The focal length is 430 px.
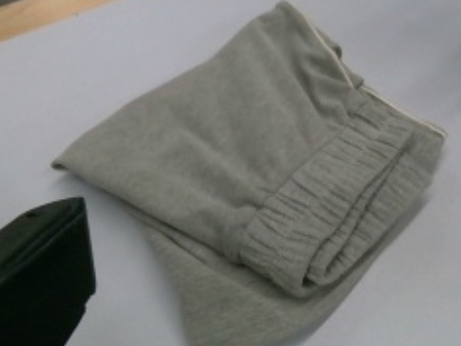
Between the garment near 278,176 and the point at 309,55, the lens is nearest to the garment near 278,176.
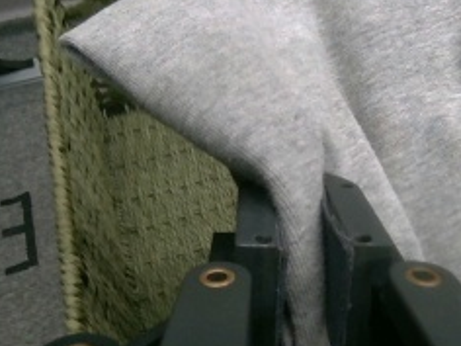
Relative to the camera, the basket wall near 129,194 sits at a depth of 30.1 cm.
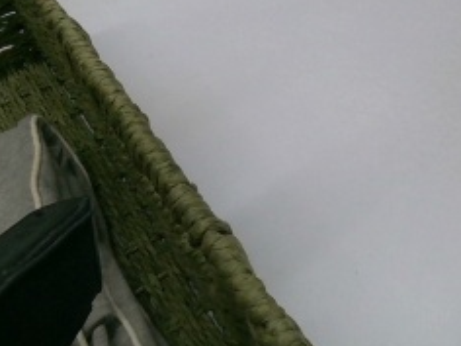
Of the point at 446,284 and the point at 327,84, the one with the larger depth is the point at 327,84.
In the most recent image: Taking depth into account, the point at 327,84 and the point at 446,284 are 14.4 cm apart.
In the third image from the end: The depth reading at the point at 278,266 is 22.2 cm.
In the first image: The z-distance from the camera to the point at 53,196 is 28.7 cm.
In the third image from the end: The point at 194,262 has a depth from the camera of 23.1 cm.
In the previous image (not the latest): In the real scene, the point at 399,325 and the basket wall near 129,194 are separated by 25.8 cm, point to point.
